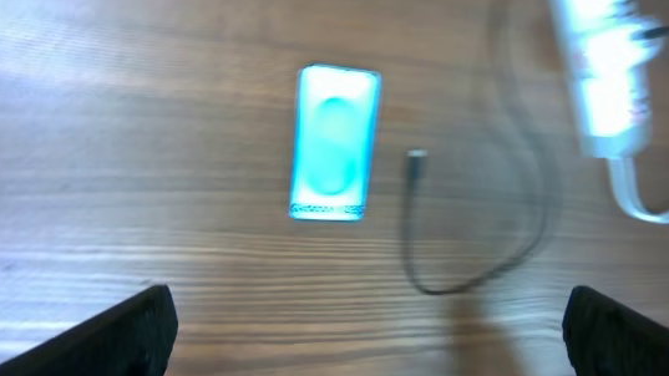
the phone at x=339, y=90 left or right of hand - Left
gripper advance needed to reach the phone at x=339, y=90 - 0.291 m
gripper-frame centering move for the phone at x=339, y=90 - Left 0.032 m, then down 0.030 m
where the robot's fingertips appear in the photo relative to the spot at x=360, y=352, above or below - Above
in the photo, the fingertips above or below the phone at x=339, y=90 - Below
